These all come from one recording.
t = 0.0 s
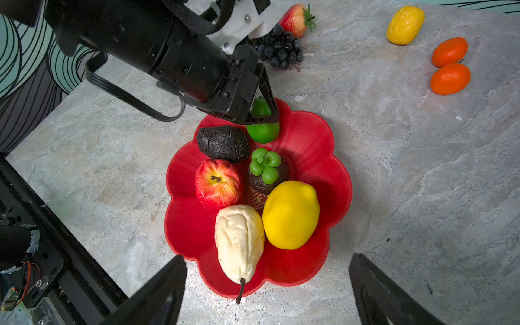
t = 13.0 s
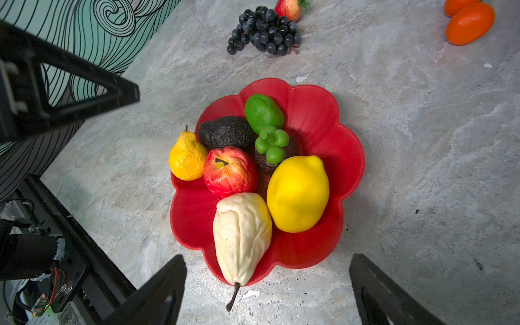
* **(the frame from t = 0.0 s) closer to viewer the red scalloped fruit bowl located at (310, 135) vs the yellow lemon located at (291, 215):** yellow lemon
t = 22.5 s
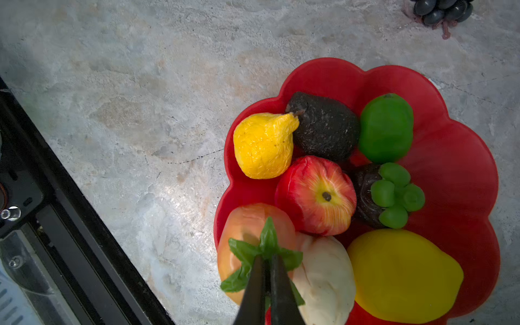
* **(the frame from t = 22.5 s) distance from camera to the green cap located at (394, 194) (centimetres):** 14.9
